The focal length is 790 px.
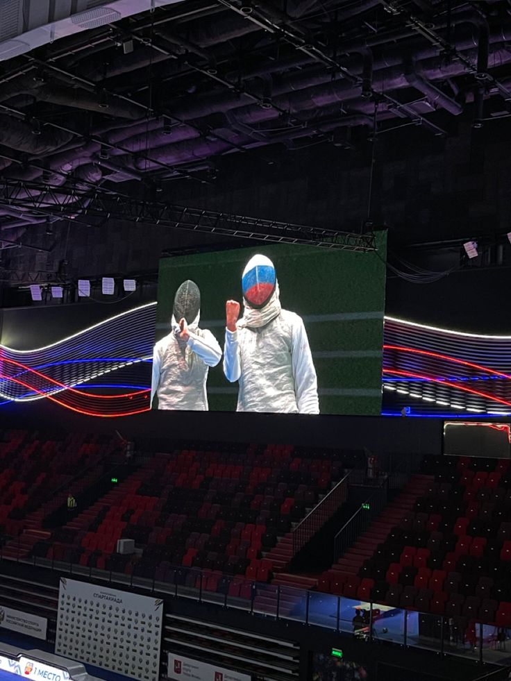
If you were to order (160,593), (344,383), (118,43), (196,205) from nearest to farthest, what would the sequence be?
(118,43) → (160,593) → (344,383) → (196,205)

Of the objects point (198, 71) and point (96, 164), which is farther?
point (96, 164)

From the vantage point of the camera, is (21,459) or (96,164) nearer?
(96,164)

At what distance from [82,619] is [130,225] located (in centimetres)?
1327

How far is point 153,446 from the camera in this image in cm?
2491

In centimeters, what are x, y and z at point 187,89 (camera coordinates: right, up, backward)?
(-161, 597, -1883)

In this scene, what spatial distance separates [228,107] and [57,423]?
1426cm

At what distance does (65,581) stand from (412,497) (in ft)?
27.9

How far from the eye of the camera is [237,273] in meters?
22.7

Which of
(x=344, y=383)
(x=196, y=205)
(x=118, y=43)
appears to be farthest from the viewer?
(x=196, y=205)

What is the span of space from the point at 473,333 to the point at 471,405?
1729mm

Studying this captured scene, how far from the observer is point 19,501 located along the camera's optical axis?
2475 cm

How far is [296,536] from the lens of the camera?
730 inches

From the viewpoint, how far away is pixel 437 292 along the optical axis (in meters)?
19.6

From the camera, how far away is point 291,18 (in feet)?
43.1

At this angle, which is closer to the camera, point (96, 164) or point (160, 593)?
point (160, 593)

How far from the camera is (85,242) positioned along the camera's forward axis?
27781 mm

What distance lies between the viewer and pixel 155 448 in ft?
81.7

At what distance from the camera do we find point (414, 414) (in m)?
19.4

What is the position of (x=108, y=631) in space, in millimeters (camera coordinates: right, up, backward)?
(-3195, -6329, -17234)

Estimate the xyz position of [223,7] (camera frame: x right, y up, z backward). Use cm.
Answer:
(-55, 567, -1352)

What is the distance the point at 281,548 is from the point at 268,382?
182 inches

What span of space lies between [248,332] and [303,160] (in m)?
5.05
